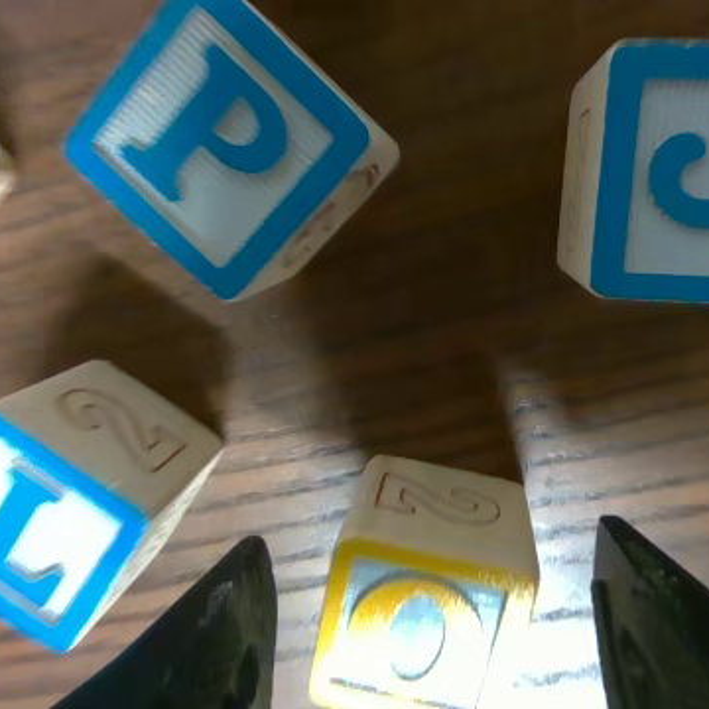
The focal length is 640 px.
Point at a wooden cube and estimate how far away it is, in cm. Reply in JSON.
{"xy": [432, 581], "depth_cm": 9.0}
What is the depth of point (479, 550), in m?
0.09
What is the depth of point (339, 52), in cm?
10.4
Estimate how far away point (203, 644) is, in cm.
7.7
